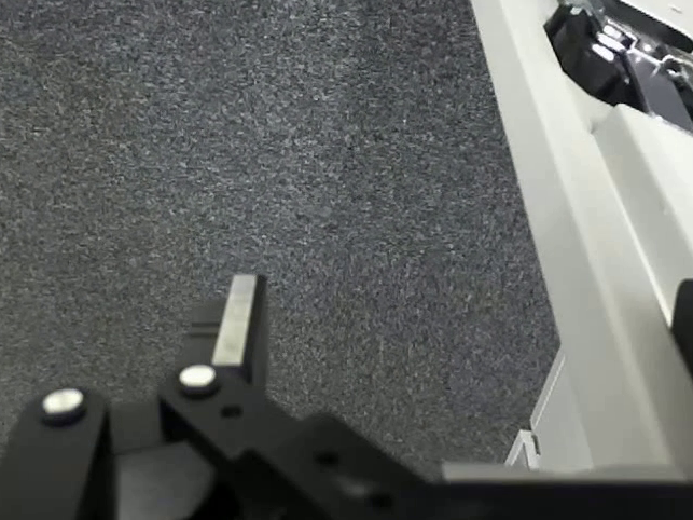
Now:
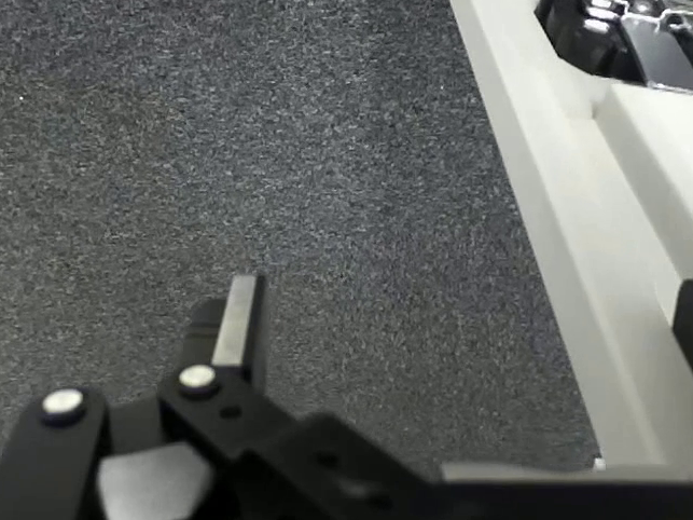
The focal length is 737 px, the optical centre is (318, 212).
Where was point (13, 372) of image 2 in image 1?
out of view
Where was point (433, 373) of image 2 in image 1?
[348, 392]
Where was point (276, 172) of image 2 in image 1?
[230, 171]
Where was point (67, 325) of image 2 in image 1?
out of view
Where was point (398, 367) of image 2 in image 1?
[314, 380]
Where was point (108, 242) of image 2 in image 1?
[49, 210]
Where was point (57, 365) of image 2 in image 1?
out of view
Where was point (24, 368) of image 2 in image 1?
out of view
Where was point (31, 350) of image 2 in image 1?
out of view
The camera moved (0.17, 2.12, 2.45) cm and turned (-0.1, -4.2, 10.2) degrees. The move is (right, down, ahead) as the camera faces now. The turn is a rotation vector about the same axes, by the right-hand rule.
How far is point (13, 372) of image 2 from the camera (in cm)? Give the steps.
Match in image 1: out of view, so can't triangulate
Depth ≈ 204.6 cm
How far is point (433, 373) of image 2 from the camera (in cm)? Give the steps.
Match in image 1: (348, 392)
Lens distortion: small
Without the rotation = (348, 392) rotated by (0.1, 4.2, -10.2) degrees = (434, 379)
Shift in y = 379 − 373 = 6 px, too small to triangulate
Depth ≈ 202.5 cm
